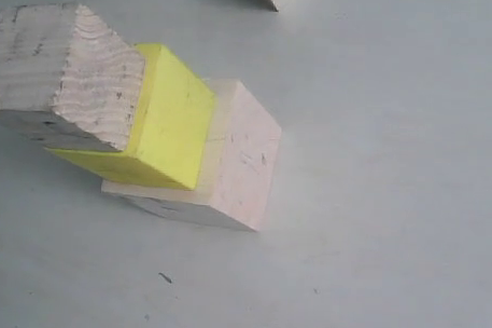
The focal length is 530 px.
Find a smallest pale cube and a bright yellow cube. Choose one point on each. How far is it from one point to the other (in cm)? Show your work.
Smallest pale cube: pixel (228, 199), depth ≈ 32.0 cm
Bright yellow cube: pixel (162, 158), depth ≈ 27.4 cm
Offset in the image plane ≈ 3.8 cm
Depth offset = 32.0 − 27.4 = 4.6 cm
Total distance = √(offset in the image plane² + depth offset²) = √(3.8² + 4.6²) = 6.0 cm
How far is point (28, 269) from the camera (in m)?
0.455
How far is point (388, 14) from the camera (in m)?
0.369
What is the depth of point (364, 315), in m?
0.330
